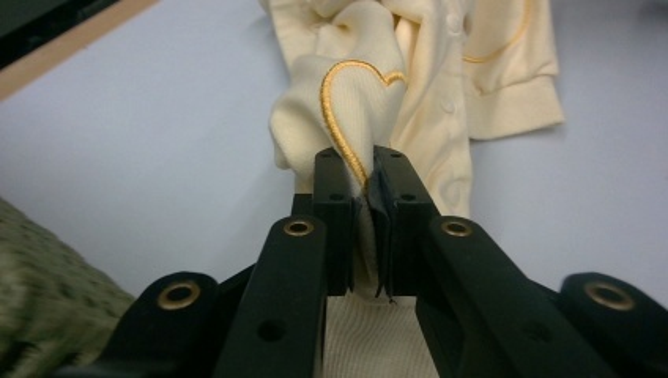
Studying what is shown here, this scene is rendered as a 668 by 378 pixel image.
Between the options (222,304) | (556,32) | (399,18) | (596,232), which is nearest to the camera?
(222,304)

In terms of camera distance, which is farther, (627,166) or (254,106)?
(254,106)

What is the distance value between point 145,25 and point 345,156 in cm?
36.3

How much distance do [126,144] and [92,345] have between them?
0.701 ft

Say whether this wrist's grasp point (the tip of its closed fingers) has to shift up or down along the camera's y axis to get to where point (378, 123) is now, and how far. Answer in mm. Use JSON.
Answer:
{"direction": "up", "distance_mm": 25}

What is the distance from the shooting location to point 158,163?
9.59 inches

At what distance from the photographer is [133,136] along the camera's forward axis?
0.859ft

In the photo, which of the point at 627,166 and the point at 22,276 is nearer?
the point at 22,276

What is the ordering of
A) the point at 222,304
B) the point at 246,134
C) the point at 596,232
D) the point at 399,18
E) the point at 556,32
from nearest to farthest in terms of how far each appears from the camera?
the point at 222,304, the point at 399,18, the point at 596,232, the point at 246,134, the point at 556,32

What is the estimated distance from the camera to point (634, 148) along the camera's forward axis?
0.214m

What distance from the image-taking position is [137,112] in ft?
0.911

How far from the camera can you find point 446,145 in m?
0.152

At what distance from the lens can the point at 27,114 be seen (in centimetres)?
29.0

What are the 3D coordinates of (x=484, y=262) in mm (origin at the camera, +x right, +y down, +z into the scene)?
(29, 14, 65)

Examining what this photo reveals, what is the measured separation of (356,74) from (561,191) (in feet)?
0.520

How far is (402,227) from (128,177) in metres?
0.225

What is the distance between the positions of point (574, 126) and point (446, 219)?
0.685 feet

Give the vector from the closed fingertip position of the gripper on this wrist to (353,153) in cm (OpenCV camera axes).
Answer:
(-0.4, -1.3, -0.6)

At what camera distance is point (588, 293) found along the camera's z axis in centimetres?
6.1

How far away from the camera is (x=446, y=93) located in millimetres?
156

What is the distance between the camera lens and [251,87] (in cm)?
28.4

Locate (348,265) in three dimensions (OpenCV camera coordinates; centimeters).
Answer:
(0.4, 1.9, 8.5)

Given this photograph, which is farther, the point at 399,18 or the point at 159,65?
the point at 159,65

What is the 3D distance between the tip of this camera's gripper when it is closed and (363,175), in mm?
9

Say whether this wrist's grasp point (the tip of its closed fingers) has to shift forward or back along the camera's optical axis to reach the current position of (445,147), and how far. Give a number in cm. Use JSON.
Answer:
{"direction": "forward", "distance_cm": 4.0}

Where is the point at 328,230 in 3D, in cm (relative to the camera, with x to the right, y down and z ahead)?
(-0.1, 1.0, 8.2)

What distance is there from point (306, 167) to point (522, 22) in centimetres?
20.3
